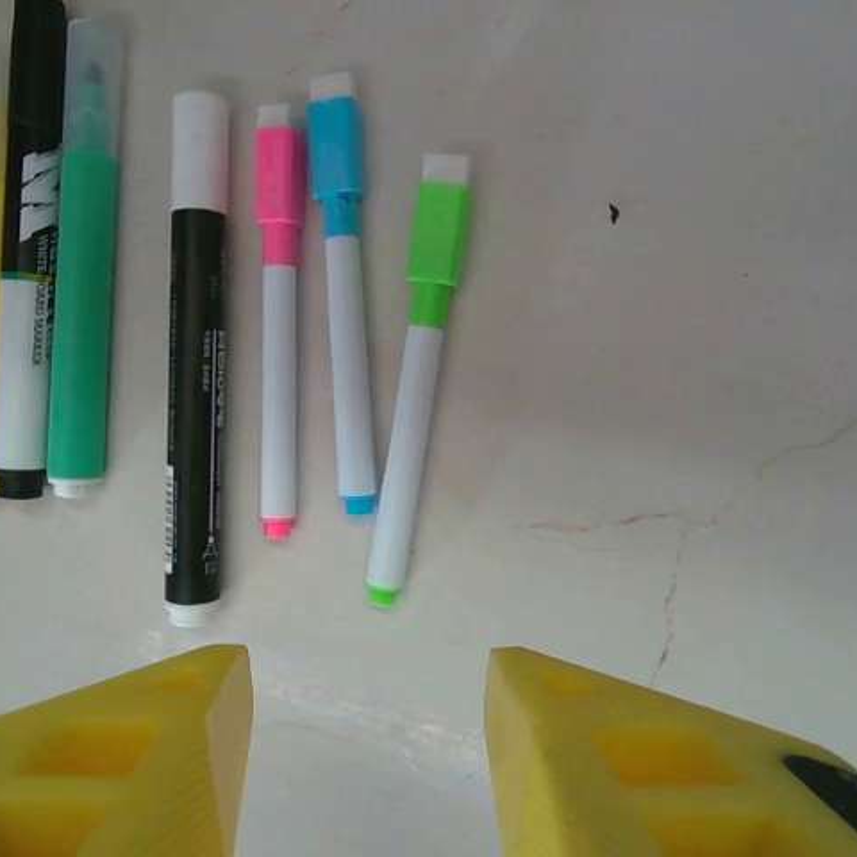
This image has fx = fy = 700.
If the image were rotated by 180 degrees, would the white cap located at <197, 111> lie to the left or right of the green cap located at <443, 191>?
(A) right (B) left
A
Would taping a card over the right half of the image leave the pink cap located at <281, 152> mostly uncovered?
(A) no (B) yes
B
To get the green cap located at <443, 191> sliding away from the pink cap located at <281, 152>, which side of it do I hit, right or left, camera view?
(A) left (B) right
A
